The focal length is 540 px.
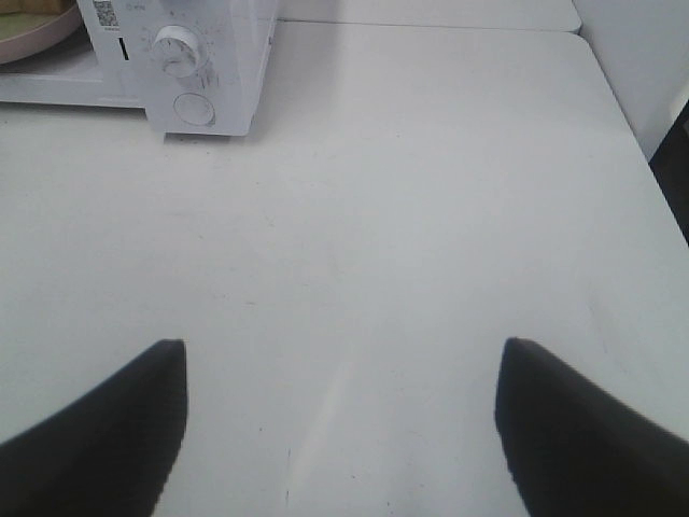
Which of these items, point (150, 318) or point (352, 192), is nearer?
point (150, 318)

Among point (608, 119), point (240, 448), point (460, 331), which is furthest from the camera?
point (608, 119)

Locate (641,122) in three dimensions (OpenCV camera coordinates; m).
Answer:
(0.305, -0.118, 0.558)

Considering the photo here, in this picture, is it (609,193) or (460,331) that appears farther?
(609,193)

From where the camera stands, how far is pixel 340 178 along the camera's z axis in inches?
19.69

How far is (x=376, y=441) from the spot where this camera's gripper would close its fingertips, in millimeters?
243

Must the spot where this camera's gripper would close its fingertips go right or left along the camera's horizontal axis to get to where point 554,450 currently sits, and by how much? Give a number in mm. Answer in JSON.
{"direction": "right", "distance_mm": 37}

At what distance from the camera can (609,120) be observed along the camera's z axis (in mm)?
570

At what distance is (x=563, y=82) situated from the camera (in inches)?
24.14

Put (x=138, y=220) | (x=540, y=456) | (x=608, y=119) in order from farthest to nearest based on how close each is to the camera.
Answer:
(x=608, y=119) → (x=138, y=220) → (x=540, y=456)

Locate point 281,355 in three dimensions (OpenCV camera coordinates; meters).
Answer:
(-0.044, 0.084, 0.380)

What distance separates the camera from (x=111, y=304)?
16.01 inches

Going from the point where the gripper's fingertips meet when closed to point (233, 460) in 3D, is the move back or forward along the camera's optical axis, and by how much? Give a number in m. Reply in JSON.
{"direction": "forward", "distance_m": 0.214}

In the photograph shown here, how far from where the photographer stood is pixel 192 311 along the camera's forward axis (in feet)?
1.322

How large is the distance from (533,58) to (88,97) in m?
0.491

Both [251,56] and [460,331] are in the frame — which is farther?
[251,56]

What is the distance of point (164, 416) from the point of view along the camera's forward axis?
0.338 ft

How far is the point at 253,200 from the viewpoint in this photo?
0.479 meters

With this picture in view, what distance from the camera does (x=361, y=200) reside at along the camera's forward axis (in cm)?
48.2

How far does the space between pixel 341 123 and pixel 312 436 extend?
1.057 feet

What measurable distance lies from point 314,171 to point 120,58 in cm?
19.1

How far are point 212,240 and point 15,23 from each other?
29.0cm

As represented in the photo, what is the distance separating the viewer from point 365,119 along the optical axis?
559 millimetres

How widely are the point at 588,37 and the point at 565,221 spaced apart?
1.099ft

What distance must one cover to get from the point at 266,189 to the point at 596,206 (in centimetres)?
29.8

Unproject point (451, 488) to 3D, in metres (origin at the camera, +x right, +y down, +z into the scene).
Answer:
(0.064, 0.151, 0.325)

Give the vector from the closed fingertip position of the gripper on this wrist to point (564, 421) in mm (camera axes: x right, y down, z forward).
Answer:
(37, 0, -29)
